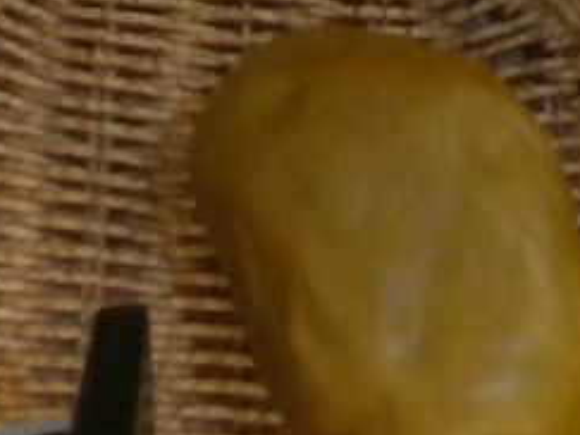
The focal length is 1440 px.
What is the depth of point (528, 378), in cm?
22.5
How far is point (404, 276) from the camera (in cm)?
22.9
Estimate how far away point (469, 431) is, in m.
0.22
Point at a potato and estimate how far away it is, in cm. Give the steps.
Location: (411, 276)
Edge pixels: (250, 342), (577, 215)
Size in pixels = sqrt((577 - 250)**2 + (342 - 215)**2) = 351 px
Actual size ~ 5.8 cm
Distance = focal length * actual size / size in pixels = 1440 * 5.8 / 351 = 23.8 cm
